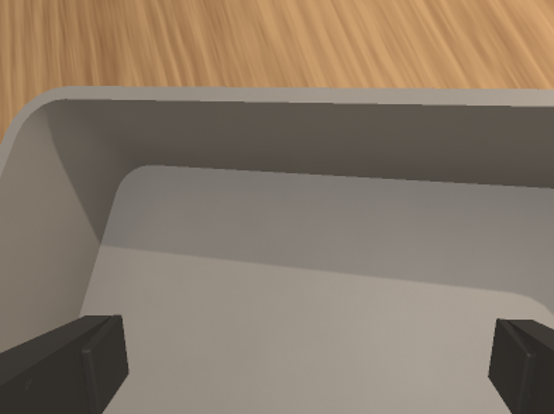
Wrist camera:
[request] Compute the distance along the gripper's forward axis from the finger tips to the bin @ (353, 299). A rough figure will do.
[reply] 8 centimeters
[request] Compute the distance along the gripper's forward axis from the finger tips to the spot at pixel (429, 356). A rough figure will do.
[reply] 6 centimeters
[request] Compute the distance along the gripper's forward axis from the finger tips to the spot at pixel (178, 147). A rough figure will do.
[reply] 11 centimeters
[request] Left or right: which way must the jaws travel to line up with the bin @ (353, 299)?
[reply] Right
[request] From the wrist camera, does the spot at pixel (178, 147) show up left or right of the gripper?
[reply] Left
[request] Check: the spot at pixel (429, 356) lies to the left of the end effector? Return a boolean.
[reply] False
